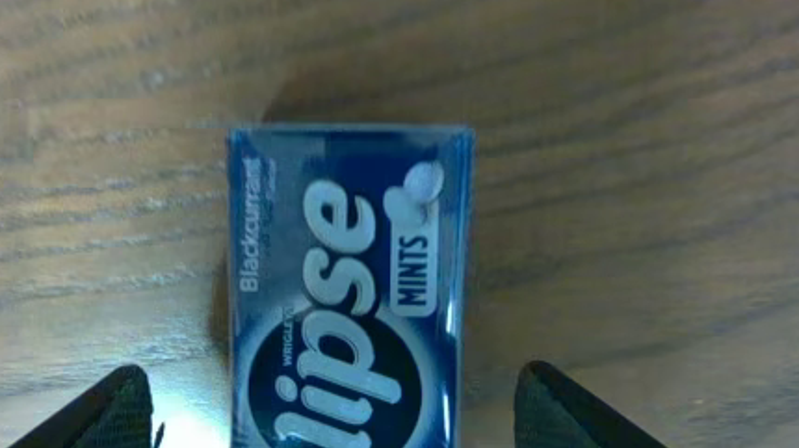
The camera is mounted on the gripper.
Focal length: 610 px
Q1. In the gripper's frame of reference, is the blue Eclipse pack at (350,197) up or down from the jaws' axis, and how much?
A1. 3.3 cm up.

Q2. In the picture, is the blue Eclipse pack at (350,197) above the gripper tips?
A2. Yes.

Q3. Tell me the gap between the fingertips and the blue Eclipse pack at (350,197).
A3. Roughly 3.5 cm.

